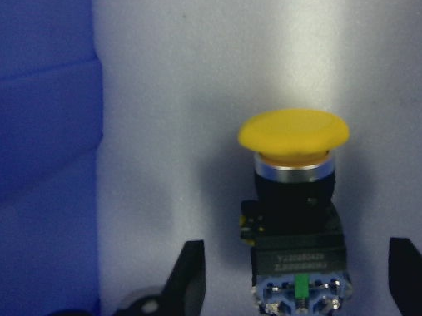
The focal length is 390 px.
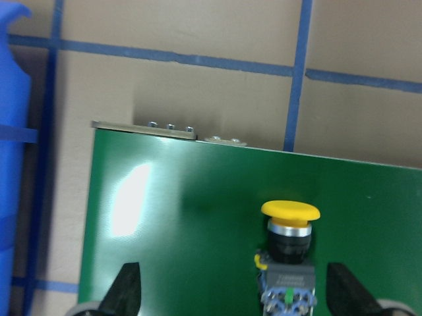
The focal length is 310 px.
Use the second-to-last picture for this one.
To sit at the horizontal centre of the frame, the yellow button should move left.
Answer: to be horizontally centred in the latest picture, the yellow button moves left.
